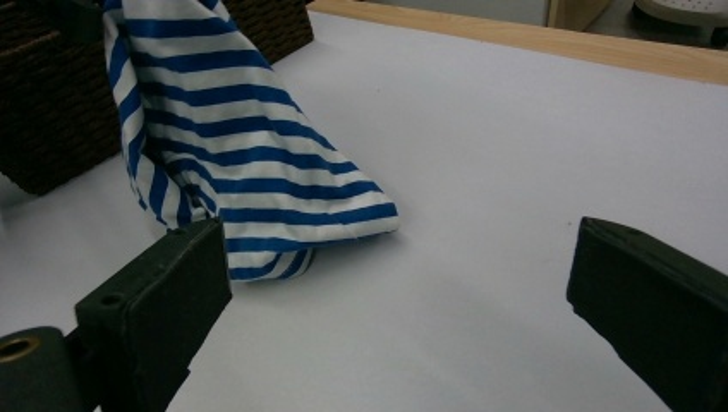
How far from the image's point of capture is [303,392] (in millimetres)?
195

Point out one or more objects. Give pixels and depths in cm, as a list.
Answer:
- cloth (248, 162): 23.4 cm

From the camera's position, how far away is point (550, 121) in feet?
0.997

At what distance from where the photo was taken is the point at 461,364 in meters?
0.189

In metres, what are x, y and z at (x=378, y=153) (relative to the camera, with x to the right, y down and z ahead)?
(0.013, -0.044, 0.316)

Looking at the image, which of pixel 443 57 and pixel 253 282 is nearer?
pixel 253 282

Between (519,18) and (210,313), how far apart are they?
1.605 metres

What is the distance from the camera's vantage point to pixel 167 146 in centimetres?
23.5

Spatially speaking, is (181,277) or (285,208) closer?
(181,277)

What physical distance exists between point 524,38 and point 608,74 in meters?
0.125

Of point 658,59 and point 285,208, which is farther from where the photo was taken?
point 658,59

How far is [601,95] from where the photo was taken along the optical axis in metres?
0.314

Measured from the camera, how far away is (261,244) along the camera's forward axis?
0.235 metres

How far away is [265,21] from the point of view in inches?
17.56

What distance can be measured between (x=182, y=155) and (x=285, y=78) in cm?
24.3

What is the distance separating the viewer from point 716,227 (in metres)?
0.213

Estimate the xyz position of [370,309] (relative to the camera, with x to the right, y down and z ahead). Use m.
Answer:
(0.004, 0.061, 0.220)

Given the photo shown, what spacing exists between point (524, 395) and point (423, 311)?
0.064m
